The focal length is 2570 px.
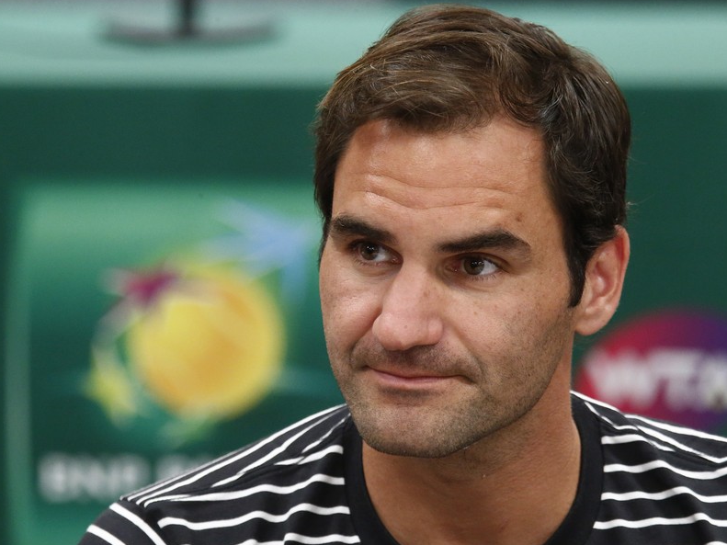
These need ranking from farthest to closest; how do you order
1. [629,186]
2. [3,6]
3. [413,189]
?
[3,6], [629,186], [413,189]

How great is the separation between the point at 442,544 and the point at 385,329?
59cm

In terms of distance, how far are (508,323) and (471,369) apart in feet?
0.32

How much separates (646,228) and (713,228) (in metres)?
0.16

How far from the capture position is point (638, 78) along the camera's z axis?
241 inches

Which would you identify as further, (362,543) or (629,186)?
(629,186)

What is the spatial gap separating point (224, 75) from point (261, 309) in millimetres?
560

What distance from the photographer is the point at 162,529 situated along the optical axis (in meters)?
3.94

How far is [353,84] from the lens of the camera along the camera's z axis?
4.04m

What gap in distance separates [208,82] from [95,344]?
672mm

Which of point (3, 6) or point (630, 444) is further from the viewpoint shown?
point (3, 6)

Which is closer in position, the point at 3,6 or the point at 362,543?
the point at 362,543

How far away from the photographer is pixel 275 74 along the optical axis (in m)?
6.14

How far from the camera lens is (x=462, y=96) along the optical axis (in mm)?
3761

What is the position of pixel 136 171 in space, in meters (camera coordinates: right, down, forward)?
(-0.53, -0.24, 6.04)

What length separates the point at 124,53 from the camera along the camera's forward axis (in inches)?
248

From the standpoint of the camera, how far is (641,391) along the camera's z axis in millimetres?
6130

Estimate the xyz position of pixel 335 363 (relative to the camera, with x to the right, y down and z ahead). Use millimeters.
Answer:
(-41, 136, 3858)

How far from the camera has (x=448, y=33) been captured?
4.01 metres

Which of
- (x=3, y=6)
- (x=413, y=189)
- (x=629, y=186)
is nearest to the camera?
(x=413, y=189)

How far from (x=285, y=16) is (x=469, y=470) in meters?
3.19

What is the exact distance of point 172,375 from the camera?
20.0ft

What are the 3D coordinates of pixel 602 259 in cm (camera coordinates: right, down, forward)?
(40, -2, 430)
